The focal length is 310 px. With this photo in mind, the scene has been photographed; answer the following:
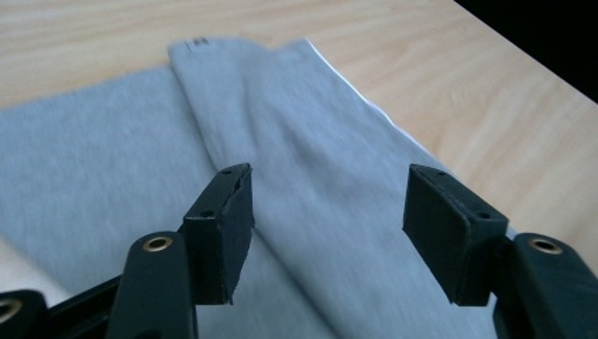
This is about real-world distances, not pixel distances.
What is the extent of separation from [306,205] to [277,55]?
0.151 meters

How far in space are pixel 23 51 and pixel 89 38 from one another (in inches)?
1.65

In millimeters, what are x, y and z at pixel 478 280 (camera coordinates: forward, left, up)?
(67, -39, -24)

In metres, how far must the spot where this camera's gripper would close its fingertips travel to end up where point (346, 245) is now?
0.077

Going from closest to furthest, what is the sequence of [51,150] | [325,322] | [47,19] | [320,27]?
1. [325,322]
2. [51,150]
3. [47,19]
4. [320,27]

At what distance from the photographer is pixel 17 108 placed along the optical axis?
18.9 centimetres

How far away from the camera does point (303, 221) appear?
18.0cm

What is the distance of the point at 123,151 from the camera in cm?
18.8

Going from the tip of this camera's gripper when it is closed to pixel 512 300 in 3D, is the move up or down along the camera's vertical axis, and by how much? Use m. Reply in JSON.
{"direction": "down", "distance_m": 0.018}

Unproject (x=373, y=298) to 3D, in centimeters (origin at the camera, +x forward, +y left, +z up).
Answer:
(16.7, -4.0, -7.1)

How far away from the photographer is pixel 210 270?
0.066 metres

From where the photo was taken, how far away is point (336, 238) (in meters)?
0.179

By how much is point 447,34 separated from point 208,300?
398mm

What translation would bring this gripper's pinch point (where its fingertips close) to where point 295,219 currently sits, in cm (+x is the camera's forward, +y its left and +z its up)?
(6.6, 1.2, -2.2)

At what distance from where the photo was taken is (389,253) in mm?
182

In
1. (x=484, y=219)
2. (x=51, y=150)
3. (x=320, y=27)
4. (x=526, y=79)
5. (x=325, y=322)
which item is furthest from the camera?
(x=526, y=79)

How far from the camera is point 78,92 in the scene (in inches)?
8.06

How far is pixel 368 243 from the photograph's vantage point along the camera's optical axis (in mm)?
182

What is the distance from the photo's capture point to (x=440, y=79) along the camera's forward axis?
304mm

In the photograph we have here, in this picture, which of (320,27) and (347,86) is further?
(320,27)

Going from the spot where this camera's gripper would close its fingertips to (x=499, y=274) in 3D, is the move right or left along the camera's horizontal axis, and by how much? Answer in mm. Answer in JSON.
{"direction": "right", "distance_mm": 32}

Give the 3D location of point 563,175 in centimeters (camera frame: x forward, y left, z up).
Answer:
(26.4, -23.0, -0.5)

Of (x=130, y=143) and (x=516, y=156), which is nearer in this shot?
(x=130, y=143)

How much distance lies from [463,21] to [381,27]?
13.2 cm

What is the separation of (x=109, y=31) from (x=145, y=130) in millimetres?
108

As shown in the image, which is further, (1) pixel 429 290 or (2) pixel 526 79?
(2) pixel 526 79

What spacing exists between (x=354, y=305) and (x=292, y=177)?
0.082 metres
